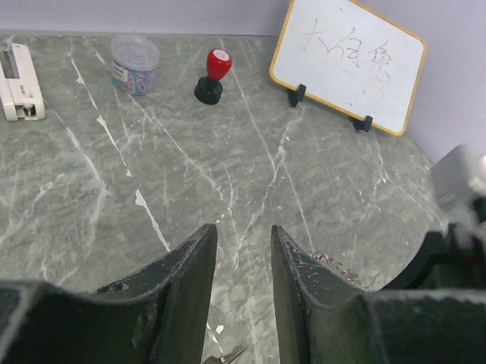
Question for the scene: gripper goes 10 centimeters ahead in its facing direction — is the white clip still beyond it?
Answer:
Yes
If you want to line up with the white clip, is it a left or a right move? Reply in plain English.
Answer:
left
